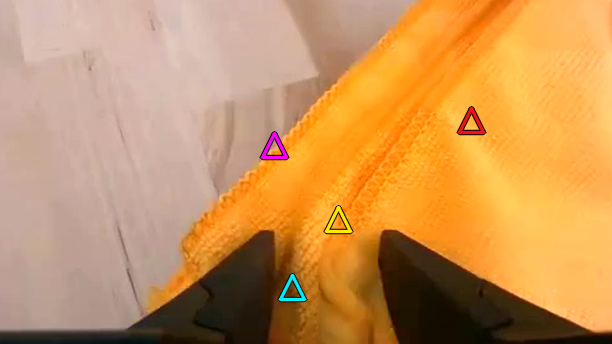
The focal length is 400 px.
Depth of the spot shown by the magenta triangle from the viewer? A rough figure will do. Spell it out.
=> thirteen centimetres
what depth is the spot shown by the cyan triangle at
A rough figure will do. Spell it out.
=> ten centimetres
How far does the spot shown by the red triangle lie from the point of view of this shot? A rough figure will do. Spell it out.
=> twelve centimetres
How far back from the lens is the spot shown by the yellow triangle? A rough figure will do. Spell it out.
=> eleven centimetres
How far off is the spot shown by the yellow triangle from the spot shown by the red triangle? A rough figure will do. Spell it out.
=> five centimetres
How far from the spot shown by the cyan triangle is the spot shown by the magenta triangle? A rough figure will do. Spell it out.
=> five centimetres
